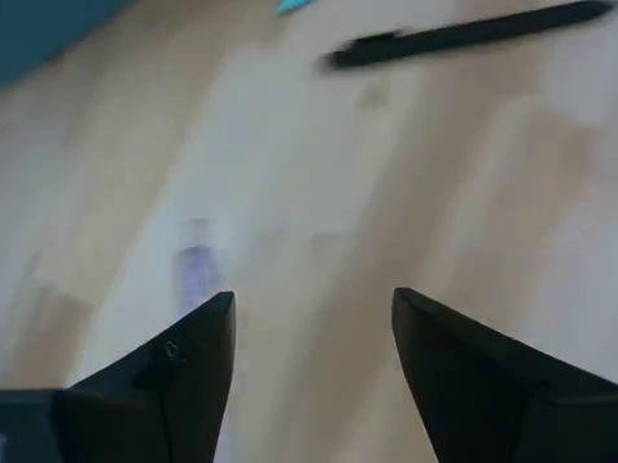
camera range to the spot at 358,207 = 0.201 m
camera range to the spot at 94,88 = 0.200 m
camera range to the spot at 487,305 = 0.200 m
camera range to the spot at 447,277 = 0.200 m
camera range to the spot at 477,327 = 0.084 m
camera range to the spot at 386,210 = 0.202 m
